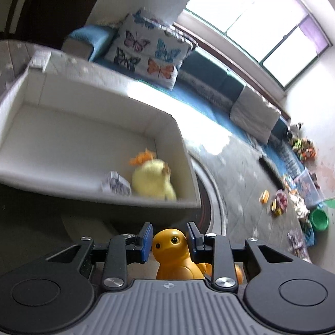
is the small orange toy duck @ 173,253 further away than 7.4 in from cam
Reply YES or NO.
NO

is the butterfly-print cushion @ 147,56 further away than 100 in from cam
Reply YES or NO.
NO

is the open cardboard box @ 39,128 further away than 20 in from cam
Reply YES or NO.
NO

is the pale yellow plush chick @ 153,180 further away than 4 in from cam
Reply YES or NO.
YES

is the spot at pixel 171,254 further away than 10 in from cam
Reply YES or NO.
NO

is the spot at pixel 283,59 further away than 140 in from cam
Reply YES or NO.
NO

